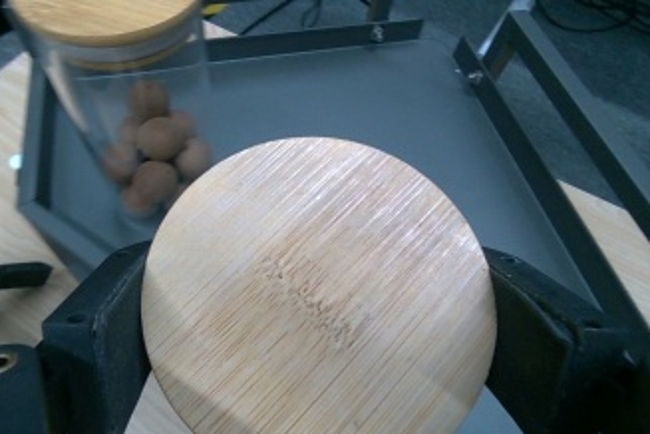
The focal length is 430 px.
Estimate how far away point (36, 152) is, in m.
0.245
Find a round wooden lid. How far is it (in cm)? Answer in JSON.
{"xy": [317, 311], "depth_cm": 7.7}
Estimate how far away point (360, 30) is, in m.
0.317
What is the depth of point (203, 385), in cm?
7.5
